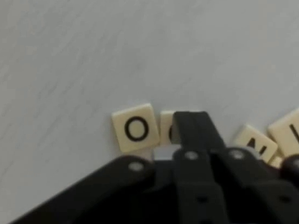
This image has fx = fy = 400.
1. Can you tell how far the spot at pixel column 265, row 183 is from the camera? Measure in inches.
4.2 in
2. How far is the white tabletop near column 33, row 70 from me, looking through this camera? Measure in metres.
0.172 m
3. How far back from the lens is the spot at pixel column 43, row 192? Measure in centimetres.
18.3 cm
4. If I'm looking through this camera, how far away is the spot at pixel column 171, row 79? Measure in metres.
0.182 m
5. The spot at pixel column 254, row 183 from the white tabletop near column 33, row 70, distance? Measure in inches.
4.2 in
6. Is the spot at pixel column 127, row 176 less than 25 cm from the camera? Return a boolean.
True
